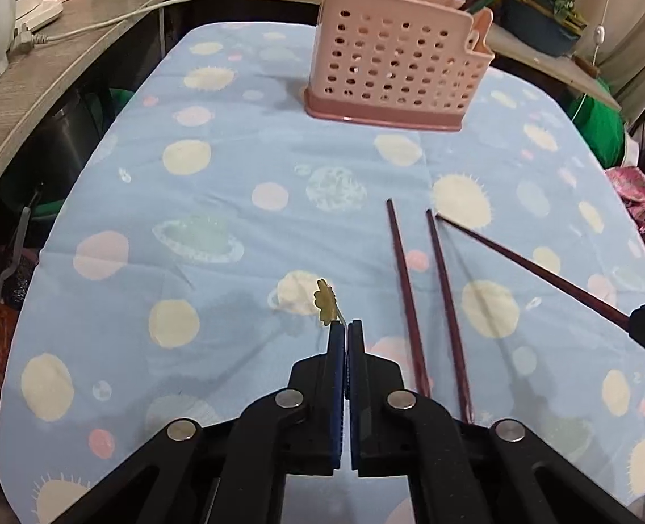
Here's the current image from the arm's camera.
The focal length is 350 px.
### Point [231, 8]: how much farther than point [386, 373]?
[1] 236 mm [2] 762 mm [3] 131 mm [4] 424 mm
[4] 424 mm

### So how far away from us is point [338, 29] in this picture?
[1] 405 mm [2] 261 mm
[2] 261 mm

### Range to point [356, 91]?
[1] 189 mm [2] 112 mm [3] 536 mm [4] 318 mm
[4] 318 mm

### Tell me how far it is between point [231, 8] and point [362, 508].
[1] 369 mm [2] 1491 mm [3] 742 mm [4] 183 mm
[3] 742 mm

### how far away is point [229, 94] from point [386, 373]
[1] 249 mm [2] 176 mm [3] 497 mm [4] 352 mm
[4] 352 mm

